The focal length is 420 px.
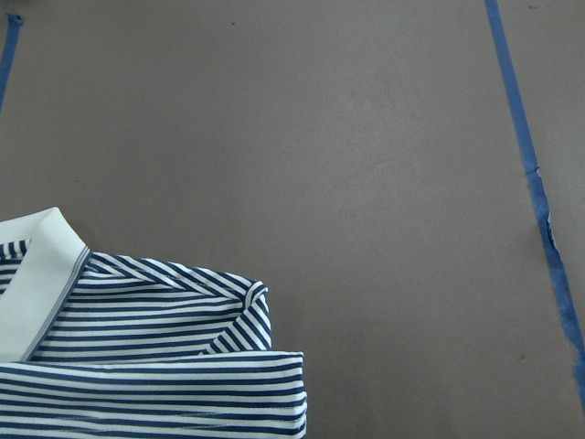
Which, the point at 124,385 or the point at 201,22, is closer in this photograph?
the point at 124,385

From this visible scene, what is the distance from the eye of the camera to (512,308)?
26.9 centimetres

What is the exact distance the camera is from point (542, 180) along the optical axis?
11.73 inches

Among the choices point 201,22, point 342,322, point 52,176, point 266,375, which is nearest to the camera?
point 266,375

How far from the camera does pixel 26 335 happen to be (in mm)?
266

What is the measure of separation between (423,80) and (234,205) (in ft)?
0.577

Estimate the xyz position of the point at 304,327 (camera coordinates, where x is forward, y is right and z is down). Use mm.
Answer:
(268, 7, 70)

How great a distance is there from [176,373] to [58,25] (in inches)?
12.05

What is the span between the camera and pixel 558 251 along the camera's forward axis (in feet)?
0.920

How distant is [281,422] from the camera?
0.235 meters

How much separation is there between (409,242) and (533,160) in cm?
11.2

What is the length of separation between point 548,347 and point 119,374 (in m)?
0.259

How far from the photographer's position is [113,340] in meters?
0.263

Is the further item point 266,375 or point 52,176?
point 52,176

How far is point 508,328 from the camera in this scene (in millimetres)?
265

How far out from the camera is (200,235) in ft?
0.955

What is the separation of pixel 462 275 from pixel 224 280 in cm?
15.5

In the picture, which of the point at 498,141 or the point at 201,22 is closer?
the point at 498,141

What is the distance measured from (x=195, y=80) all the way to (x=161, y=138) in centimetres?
5.6

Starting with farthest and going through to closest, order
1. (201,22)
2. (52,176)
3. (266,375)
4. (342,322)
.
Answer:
(201,22) → (52,176) → (342,322) → (266,375)

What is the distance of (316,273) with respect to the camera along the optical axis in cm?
28.0

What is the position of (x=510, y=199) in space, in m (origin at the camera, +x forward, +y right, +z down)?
(0.294, 0.151, -0.013)

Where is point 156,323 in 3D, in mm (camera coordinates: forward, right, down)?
(264, -86, 66)
